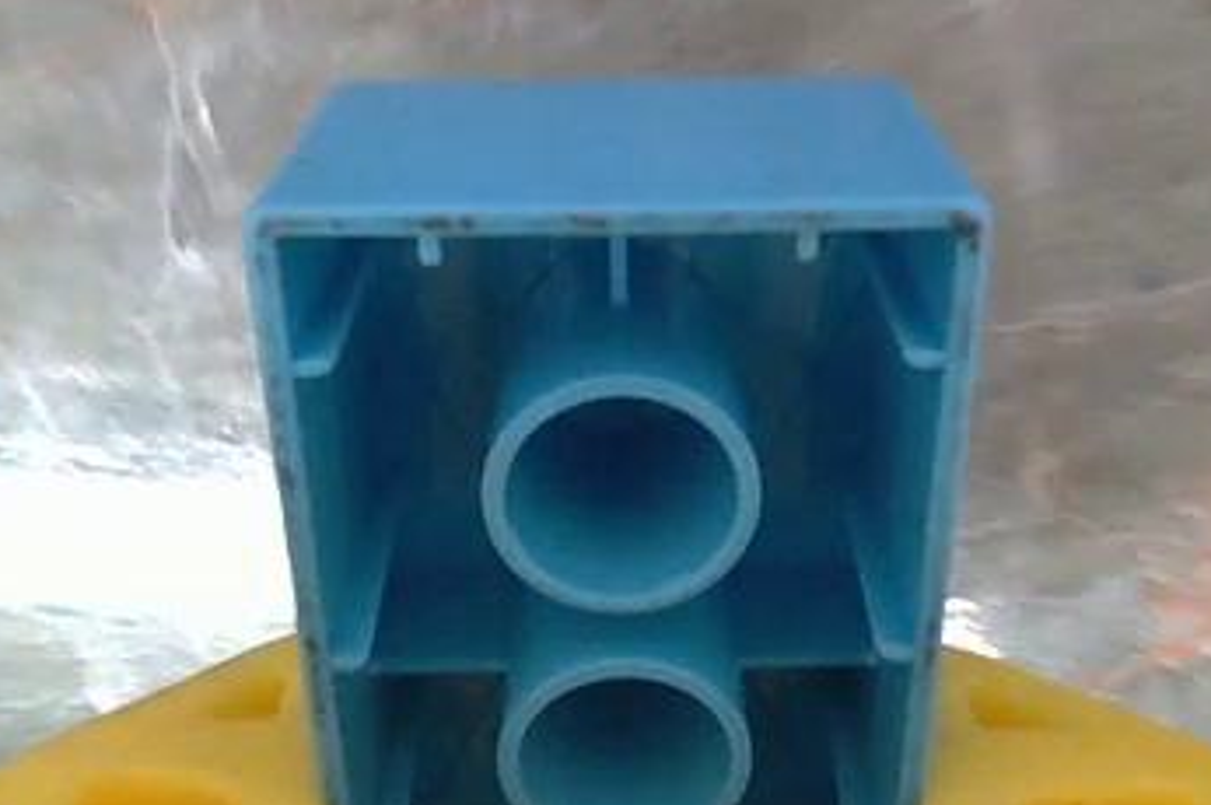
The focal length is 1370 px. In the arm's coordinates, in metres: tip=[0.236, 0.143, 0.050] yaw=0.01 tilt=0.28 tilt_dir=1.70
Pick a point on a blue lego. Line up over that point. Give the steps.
Blue lego: pixel (624, 526)
Where the gripper would land: (653, 713)
Offset right in the picture ≈ -0.001 m
Offset up in the picture ≈ 0.024 m
Picture right, in the arm's axes = (cos(yaw), sin(yaw)) = (cos(0.01), sin(0.01)) = (1.000, 0.010)
Picture up, in the arm's axes = (-sin(yaw), cos(yaw)) = (-0.010, 1.000)
Move = offset right * picture right + offset up * picture up = -0.001 * (1.000, 0.010) + 0.024 * (-0.010, 1.000) = (-0.001, 0.024) m
New position = tip + move = (0.236, 0.143) + (-0.001, 0.024) = (0.235, 0.167) m
Length of the move = sqrt((-0.001)^2 + 0.024^2) = 0.024 m
Already lined up (within 0.02 m)? 0.024 >= 0.02, so no
